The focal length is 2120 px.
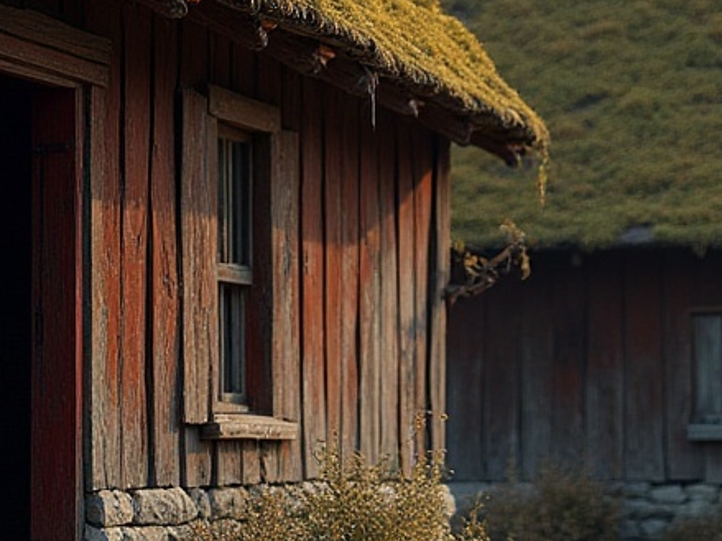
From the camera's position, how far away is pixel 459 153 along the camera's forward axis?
2409 centimetres

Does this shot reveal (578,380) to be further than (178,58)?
Yes

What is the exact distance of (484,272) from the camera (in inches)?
820

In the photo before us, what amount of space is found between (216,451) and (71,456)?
1468 millimetres

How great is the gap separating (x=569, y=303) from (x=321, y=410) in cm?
995

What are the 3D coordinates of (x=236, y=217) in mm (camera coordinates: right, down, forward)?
(-704, -296, 11937)

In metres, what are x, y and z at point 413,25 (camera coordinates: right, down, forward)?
(0.34, -1.57, 13.65)

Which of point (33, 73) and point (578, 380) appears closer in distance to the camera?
point (33, 73)

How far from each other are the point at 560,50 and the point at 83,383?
15.2 meters

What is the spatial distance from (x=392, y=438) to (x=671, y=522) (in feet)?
28.1

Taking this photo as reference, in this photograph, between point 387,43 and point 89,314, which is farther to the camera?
point 387,43

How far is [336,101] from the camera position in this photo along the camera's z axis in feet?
42.7

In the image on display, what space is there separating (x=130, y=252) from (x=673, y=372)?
12102 mm

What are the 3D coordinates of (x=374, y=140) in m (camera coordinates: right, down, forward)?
(0.08, -0.83, 13.56)

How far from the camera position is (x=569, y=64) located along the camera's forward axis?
24.3 m

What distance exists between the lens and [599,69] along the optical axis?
2403cm

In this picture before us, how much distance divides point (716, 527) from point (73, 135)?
12.6 metres

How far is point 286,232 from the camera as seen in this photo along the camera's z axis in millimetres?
12123

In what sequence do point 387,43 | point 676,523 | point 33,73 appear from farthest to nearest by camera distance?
point 676,523 → point 387,43 → point 33,73

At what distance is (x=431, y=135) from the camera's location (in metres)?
14.6

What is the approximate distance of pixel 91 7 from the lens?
10.2 meters

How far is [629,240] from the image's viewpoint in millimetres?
20950

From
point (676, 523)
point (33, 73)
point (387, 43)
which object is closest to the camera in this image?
point (33, 73)
